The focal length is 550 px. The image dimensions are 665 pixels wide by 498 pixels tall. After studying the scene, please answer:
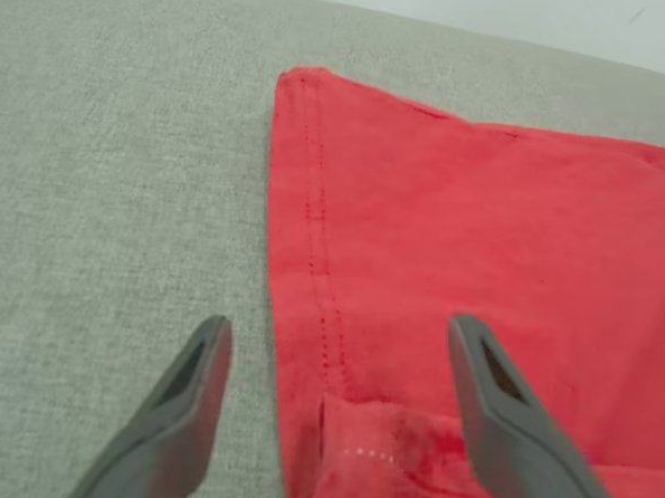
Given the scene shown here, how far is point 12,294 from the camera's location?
0.14 m

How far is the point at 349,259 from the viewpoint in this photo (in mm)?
161

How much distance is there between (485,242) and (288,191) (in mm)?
66

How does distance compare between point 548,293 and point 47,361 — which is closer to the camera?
point 47,361

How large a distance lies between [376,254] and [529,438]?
96 millimetres

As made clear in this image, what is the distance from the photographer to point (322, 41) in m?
0.27

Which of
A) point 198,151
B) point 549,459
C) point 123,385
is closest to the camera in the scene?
point 549,459

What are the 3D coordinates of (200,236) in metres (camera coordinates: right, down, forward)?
(-0.039, -0.004, 0.159)

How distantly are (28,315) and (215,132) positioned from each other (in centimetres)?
9.2

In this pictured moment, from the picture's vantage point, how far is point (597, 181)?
212 millimetres

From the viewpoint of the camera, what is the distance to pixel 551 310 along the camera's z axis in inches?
6.37

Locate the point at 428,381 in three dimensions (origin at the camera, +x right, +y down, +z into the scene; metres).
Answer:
(0.024, 0.033, 0.134)

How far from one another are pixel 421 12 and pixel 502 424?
50.4 cm

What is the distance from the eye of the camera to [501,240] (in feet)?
0.59

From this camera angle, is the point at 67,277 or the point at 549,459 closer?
the point at 549,459

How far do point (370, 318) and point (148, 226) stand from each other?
0.07m

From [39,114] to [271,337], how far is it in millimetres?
120

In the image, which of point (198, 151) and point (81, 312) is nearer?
point (81, 312)

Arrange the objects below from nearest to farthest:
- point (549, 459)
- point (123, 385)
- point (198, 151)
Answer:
1. point (549, 459)
2. point (123, 385)
3. point (198, 151)

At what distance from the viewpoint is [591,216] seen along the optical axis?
0.646 feet

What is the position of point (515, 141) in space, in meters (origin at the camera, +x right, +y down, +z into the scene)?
(0.074, -0.044, 0.224)

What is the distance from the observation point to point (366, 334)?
0.14 m

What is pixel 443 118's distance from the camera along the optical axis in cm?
22.2
